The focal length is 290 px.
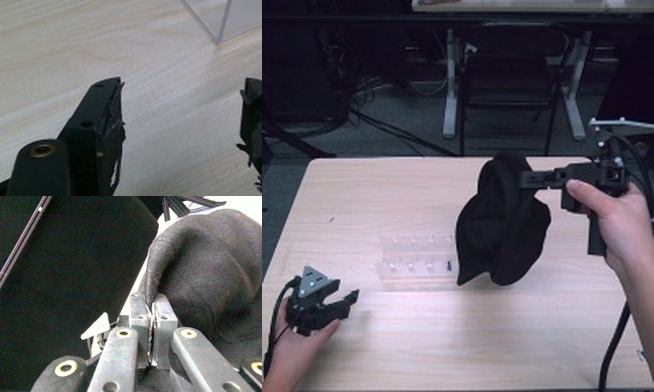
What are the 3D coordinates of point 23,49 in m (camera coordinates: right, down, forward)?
(-0.067, -0.031, 0.189)

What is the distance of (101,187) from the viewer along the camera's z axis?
0.252 ft

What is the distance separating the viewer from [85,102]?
88mm

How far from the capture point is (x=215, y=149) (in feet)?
0.480

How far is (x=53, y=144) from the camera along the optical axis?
0.073 m

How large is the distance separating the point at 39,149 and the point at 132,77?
0.105 m

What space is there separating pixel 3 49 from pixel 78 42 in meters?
0.047

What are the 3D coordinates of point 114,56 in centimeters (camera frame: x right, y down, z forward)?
(-0.9, -2.5, 18.0)

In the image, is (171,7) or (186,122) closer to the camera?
(186,122)

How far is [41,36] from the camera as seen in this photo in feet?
0.634

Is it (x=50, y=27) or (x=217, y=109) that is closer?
(x=217, y=109)

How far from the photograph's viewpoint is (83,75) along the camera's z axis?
0.175 metres

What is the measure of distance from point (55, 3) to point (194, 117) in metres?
0.127

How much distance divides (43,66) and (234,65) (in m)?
0.115

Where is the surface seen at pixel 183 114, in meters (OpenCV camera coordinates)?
(0.029, 0.009, 0.157)

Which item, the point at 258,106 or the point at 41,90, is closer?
the point at 258,106

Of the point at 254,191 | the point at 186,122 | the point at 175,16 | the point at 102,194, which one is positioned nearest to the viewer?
the point at 102,194

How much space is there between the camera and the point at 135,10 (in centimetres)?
19.8

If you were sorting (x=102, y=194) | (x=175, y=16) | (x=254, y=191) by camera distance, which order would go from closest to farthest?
(x=102, y=194) → (x=254, y=191) → (x=175, y=16)

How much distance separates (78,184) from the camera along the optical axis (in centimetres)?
7.8

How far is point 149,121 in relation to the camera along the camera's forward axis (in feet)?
0.516

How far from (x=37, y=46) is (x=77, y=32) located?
2.6cm

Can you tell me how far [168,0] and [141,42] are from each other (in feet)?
0.136
